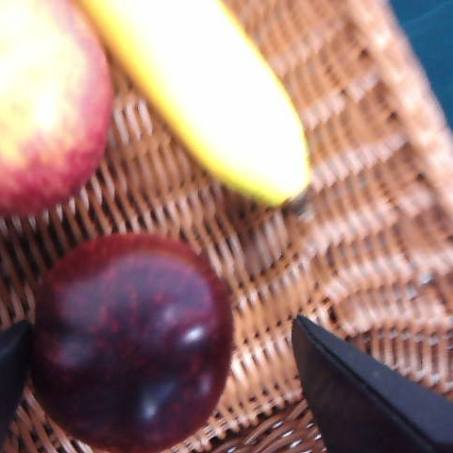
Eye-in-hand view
> Which vertical edge of the frame is the closest one to the round dark maroon plum, right or left?
Left.
> To approach the round dark maroon plum, should a gripper at the image's centre head right or left in the picture?
Left.
